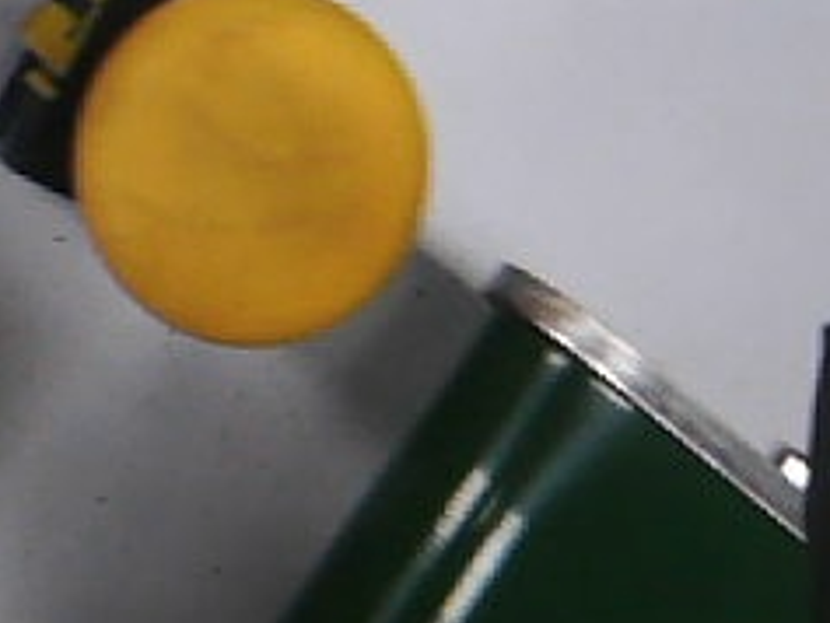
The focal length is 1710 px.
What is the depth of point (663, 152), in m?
0.276
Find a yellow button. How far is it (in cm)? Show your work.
Location: (250, 134)
Endpoints: (126, 37), (379, 290)
Apparent size = √((379 - 126)² + (290 - 37)²) = 358 px
True size ≈ 3.8 cm
Distance = focal length × true size / apparent size = 1710 × 3.8 / 358 = 18.2 cm
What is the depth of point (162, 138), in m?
0.175
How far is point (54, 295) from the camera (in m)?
0.246
